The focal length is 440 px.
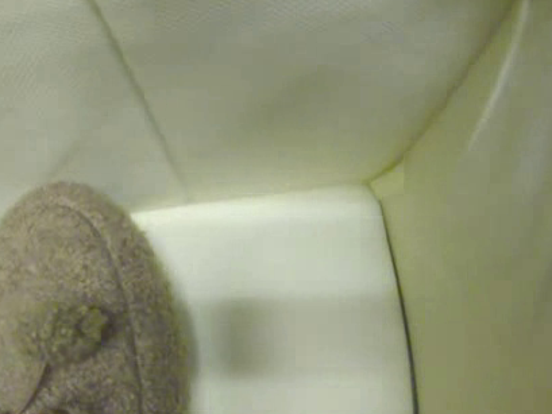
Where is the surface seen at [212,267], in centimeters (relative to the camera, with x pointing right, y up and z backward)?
(-2.9, -3.2, -19.8)

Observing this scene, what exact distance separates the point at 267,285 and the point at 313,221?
0.043 m

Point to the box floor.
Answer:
[301,351]

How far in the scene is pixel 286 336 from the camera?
0.186 m

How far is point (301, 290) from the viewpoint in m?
0.196

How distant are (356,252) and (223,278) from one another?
0.215ft

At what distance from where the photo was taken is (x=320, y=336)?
7.35 inches

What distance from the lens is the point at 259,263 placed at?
201 mm

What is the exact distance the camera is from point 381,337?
0.616ft

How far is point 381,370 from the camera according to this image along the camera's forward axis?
0.594ft

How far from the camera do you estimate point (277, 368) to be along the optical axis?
0.178 m

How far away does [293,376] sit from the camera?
177 mm

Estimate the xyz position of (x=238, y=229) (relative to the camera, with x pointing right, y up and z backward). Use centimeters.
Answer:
(-1.8, -1.3, -20.9)

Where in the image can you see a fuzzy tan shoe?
(80,325)
